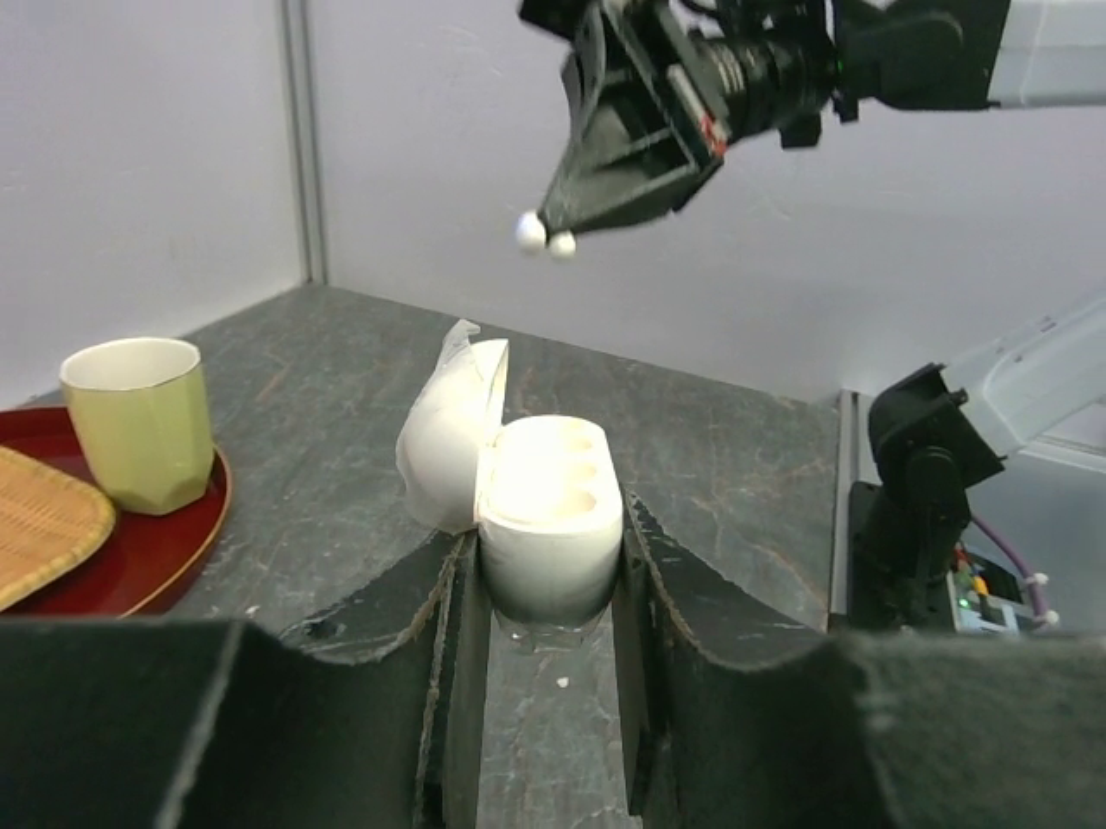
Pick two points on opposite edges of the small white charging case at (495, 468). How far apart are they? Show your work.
Real size ~ 4.4 cm
Endpoints: (419, 398), (614, 579)
Size in pixels = sqrt((614 - 419)**2 + (579 - 398)**2) = 266 px
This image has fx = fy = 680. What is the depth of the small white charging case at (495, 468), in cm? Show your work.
Depth = focal length * real size / size in pixels = 680 * 4.4 / 266 = 11.2 cm
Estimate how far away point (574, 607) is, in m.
0.109
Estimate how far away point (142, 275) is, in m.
0.726
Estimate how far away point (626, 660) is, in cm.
10.3
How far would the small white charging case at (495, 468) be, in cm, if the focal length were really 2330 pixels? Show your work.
Depth = focal length * real size / size in pixels = 2330 * 4.4 / 266 = 38.5 cm
